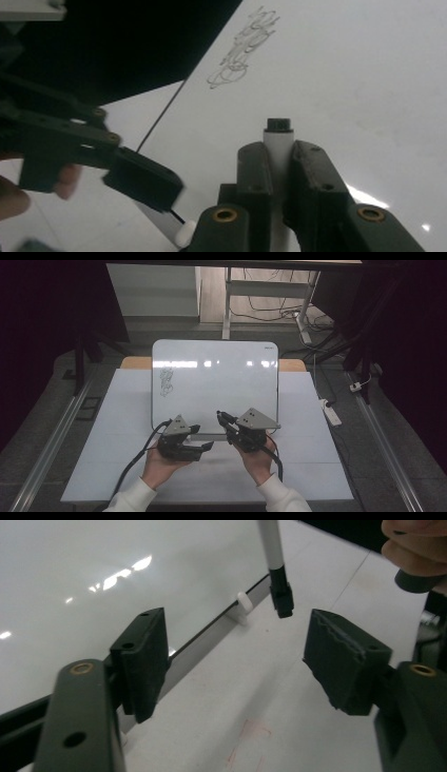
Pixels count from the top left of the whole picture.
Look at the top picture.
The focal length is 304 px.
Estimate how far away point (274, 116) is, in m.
0.26
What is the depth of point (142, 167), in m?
0.17
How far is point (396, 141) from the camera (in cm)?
21.1
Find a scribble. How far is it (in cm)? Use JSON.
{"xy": [243, 46], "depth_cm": 31.7}
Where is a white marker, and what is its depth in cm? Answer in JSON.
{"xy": [279, 139], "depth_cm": 11.1}
